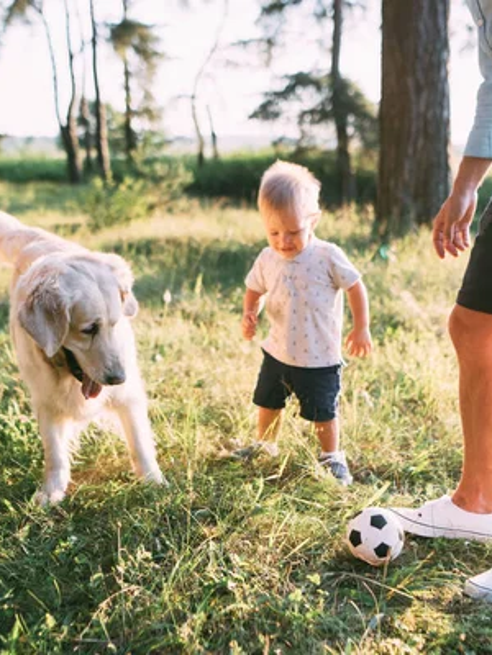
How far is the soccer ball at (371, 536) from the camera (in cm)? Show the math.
Opposite edges: (344, 536), (404, 536)
Actual size ≈ 22.7 cm
Size in pixels = 404 - 344 = 60 px
Focal length ≈ 610 px
Depth = focal length * actual size / size in pixels = 610 * 22.7 / 60 = 230.8 cm
